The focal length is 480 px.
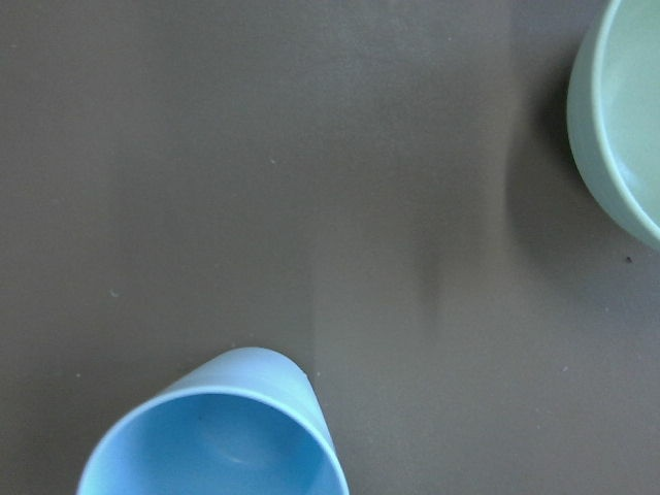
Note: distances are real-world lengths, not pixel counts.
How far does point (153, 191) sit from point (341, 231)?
3.41 inches

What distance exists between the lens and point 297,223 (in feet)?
0.71

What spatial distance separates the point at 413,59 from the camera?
21.5 centimetres

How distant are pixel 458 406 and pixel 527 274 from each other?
0.07 m

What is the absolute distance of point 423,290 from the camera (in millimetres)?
219

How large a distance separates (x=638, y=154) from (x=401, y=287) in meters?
0.12

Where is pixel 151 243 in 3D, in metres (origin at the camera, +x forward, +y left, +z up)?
(0.215, 0.081, 0.001)

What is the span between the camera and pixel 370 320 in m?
0.22

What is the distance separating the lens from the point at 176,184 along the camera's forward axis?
0.702 feet

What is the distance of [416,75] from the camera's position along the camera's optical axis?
0.21 metres

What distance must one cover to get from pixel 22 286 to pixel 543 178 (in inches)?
9.51

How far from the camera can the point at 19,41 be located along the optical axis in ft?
0.69

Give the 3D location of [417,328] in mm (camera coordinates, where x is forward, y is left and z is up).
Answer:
(220, -40, -38)

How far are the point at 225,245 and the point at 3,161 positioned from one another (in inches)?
4.12

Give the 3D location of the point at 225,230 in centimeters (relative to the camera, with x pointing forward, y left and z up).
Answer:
(21.5, 4.8, 0.7)

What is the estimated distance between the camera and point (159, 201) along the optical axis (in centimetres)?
21.4

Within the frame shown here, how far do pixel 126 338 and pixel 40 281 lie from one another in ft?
0.15

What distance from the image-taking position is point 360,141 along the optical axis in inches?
8.49
